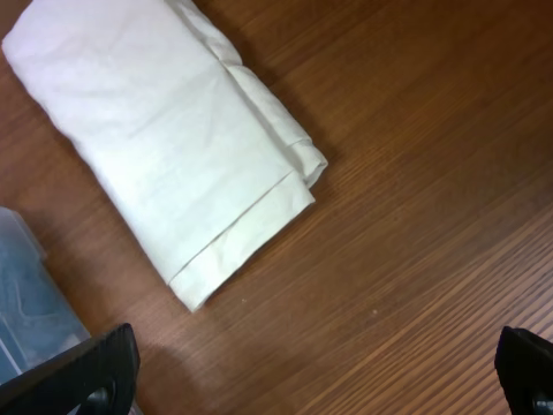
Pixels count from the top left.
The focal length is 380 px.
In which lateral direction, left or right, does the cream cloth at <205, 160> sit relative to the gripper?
left

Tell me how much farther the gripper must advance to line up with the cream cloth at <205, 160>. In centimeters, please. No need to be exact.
about 25cm

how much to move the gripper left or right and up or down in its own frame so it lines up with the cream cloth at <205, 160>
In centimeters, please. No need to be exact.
left by 11cm, then down by 3cm

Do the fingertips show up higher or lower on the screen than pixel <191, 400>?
higher

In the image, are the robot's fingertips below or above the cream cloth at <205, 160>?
below

